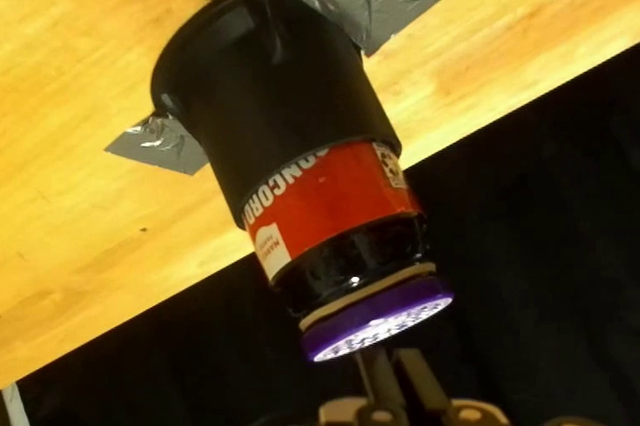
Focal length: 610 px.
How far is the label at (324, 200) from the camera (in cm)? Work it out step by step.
True size ≈ 6.8 cm
Edge pixels: (249, 235), (399, 167)
Size in pixels = √((399 - 249)² + (235 - 167)²) = 165 px
Distance = focal length · true size / size in pixels = 610 · 6.8 / 165 = 25.1 cm
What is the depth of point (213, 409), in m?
0.856
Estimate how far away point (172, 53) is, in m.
0.255
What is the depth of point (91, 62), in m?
0.248
